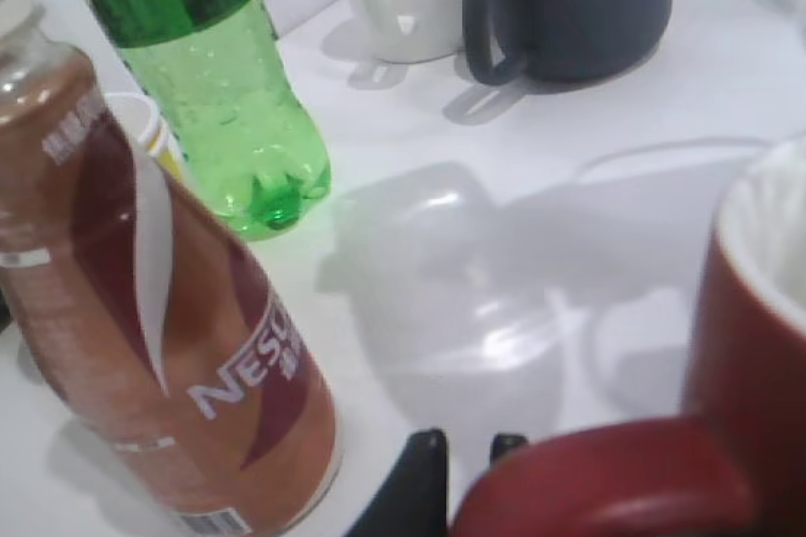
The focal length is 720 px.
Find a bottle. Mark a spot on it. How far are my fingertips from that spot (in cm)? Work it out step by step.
Where the fingertips would meet: at (467, 504), depth ≈ 12.0 cm
Bottle: at (155, 324), depth ≈ 15.6 cm
Ahead = object depth - fingertip depth = 15.6 - 12.0 = 3.6 cm
Right of the fingertips ≈ -6.7 cm
Down from the fingertips ≈ -2.8 cm
Total distance = √(ahead² + right² + down²) = √(3.6² + (-6.7)² + (-2.8)²) = 8.1 cm
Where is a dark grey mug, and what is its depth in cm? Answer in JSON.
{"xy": [565, 22], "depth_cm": 33.5}
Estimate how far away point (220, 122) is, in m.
0.296
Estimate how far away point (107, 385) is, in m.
0.160
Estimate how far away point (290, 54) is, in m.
0.482
